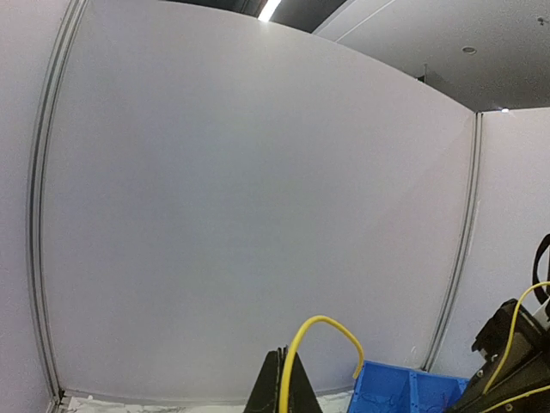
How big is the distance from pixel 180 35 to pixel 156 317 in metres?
0.613

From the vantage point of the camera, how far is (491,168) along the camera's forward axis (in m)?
0.781

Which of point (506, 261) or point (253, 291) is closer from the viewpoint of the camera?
point (253, 291)

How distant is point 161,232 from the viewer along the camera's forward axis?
0.560 m

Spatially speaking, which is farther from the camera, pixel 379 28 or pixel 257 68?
pixel 379 28

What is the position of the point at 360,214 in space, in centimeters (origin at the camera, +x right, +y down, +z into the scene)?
(20.0, 0.6, 70.9)

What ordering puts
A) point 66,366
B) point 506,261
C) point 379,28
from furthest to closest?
point 379,28 → point 506,261 → point 66,366

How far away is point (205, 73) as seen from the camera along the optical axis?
1.795ft

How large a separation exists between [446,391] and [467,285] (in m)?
0.368

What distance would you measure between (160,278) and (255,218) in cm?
24.3

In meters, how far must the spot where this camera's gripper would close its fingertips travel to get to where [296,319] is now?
0.630

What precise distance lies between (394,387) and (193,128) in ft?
2.812

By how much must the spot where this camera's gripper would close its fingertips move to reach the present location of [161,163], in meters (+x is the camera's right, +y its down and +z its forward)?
(-0.239, -0.150, 0.452)

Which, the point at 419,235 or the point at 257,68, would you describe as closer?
the point at 257,68

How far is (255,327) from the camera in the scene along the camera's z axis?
0.651 metres

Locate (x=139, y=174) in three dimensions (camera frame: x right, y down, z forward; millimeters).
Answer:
(-282, -76, 533)

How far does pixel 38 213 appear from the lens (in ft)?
1.513

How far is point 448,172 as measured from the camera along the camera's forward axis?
2.645 feet

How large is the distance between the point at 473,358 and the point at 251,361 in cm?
72.6

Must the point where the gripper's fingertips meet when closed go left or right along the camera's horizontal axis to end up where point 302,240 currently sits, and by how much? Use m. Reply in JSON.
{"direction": "right", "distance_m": 0.051}

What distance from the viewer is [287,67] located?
60.3cm

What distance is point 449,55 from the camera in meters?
2.037

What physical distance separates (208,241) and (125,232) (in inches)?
7.01

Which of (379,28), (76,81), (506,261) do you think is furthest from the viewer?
(379,28)

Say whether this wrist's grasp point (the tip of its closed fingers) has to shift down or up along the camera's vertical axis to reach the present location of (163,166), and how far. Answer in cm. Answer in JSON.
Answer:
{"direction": "up", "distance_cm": 14.5}

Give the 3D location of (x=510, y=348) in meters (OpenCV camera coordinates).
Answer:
(0.157, 0.093, 0.140)

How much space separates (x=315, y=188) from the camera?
0.659m
